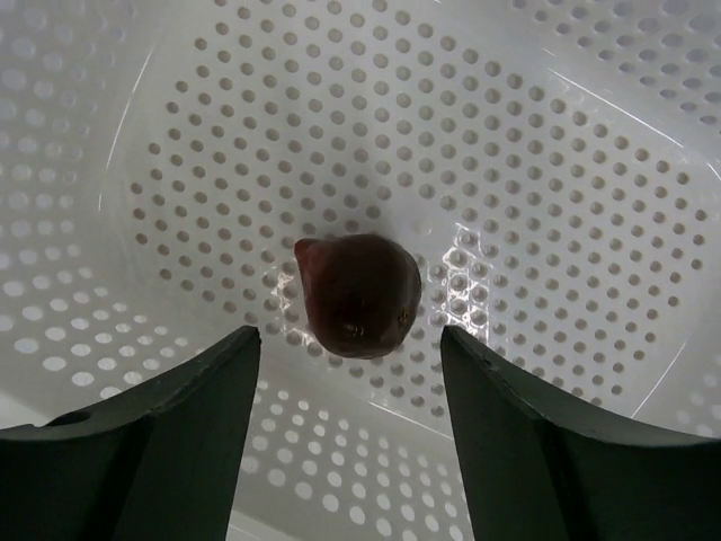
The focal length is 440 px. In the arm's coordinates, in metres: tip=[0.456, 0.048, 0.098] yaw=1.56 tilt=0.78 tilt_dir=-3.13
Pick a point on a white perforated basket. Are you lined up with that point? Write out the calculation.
White perforated basket: pixel (532, 141)
Going straight down, the gripper lands at: (350, 322)
Gap right in the picture ≈ 0.084 m
Gap up in the picture ≈ 0.078 m
Picture right, in the arm's axes = (cos(yaw), sin(yaw)) = (cos(1.56), sin(1.56)) = (0.011, 1.000)
Picture up, in the arm's axes = (-sin(yaw), cos(yaw)) = (-1.000, 0.011)
Move = gap right · picture right + gap up · picture up = 0.084 · (0.011, 1.000) + 0.078 · (-1.000, 0.011) = (-0.077, 0.085) m
New position = tip + move = (0.456, 0.048) + (-0.077, 0.085) = (0.379, 0.133) m
Length of the move = √((-0.077)² + 0.085²) = 0.115 m
Lined up (within 0.02 m)? 0.115 ≥ 0.02, so no
